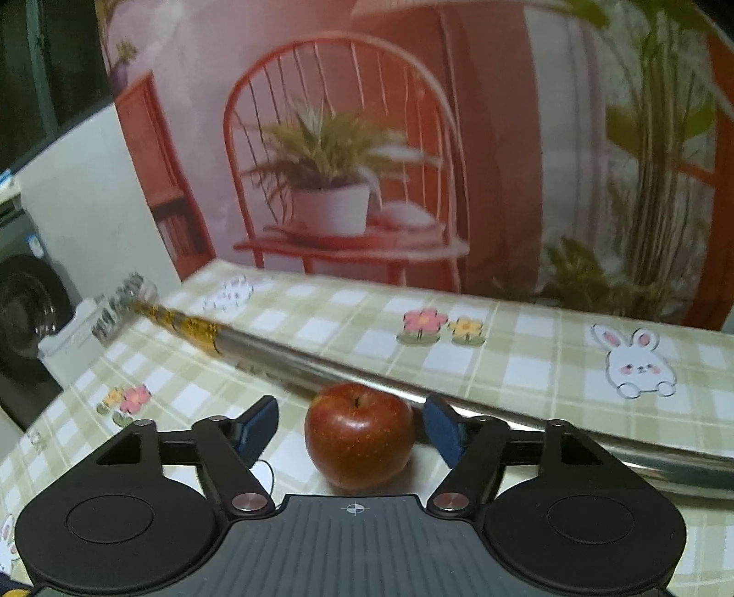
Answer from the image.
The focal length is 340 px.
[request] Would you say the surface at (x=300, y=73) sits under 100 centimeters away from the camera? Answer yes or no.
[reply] yes
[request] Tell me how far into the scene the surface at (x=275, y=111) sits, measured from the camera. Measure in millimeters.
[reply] 464 millimeters
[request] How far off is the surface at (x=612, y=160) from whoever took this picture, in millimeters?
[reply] 309 millimeters
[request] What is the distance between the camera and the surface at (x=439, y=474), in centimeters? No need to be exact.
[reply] 19 centimeters
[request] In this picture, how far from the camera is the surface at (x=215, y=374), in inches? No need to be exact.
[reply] 12 inches
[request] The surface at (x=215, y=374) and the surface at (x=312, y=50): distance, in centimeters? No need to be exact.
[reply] 45 centimeters
